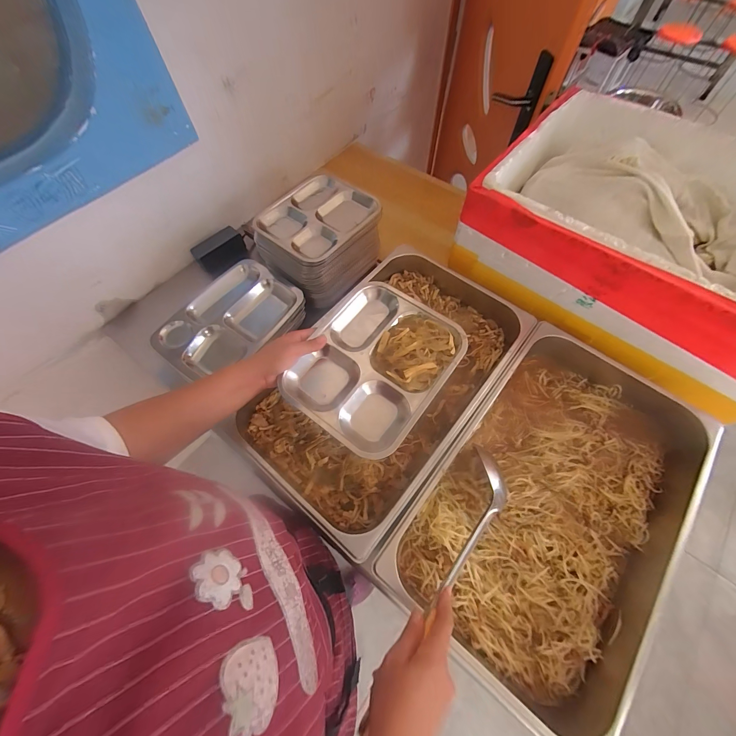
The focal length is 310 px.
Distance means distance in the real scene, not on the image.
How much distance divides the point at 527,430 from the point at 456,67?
1466mm

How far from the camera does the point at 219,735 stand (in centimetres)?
15.4

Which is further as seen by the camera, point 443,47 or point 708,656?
point 443,47

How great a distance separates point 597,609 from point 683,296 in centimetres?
45.9

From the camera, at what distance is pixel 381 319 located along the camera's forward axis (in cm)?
51.9

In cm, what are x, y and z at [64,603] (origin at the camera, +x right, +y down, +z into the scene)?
(-12.3, 9.6, 12.7)

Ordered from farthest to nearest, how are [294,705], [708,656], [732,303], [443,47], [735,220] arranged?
[443,47] → [708,656] → [735,220] → [732,303] → [294,705]

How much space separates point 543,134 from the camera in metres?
0.62

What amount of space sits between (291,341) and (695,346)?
61.1 centimetres

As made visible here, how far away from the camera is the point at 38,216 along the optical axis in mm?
570

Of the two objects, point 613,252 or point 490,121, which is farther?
point 490,121

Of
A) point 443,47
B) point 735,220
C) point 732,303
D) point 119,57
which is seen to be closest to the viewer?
point 732,303

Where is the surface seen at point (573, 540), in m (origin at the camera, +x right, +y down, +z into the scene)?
(0.321, 0.268, 0.489)

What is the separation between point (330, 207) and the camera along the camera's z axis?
740 mm

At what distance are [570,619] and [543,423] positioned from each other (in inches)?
11.43

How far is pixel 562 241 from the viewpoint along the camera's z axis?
19.74 inches

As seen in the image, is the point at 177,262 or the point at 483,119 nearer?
the point at 177,262

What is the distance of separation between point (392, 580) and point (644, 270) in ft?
1.86

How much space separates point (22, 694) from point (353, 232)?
715 millimetres

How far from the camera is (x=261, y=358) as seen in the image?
17.24 inches

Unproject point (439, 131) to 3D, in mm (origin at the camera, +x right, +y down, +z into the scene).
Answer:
(326, -1086, 1437)

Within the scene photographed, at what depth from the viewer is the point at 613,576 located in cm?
46.8

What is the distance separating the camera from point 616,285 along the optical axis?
19.63 inches
